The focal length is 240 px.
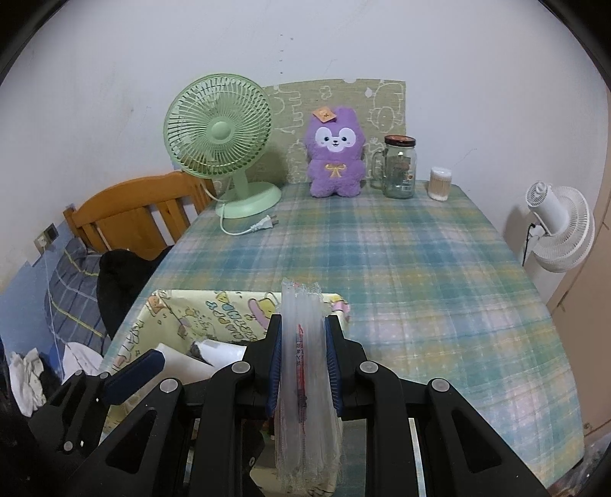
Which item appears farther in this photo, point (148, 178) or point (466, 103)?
point (148, 178)

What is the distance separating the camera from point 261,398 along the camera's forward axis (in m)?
0.07

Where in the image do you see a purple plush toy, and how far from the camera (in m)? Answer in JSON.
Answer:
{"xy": [335, 153], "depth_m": 0.475}

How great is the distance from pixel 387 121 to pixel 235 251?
1.575ft

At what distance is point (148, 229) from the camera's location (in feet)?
2.47

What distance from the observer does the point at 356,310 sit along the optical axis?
29.1cm

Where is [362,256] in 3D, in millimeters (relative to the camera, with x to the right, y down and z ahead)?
(94, -11, 367)

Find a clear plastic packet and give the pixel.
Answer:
(304,344)

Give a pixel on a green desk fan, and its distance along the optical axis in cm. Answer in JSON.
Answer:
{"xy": [222, 142], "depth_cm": 36.8}

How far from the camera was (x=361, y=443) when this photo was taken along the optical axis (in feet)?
0.55

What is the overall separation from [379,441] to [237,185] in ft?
1.87

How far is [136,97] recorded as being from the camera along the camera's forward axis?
17.54 inches

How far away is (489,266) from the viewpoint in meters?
0.31

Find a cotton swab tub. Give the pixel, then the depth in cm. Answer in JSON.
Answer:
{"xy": [440, 184], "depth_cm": 46.0}

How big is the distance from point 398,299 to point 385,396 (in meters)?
0.25

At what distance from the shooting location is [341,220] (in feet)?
1.50

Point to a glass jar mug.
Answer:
(399, 168)

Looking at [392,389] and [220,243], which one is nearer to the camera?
[392,389]

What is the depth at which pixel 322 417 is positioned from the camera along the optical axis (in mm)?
96

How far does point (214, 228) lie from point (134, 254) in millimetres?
511

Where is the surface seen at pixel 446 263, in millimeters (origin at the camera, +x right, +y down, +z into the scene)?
(229, 0, 328)

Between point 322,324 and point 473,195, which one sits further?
point 473,195

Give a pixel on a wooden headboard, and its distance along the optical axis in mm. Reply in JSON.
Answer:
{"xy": [141, 210], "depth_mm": 694}
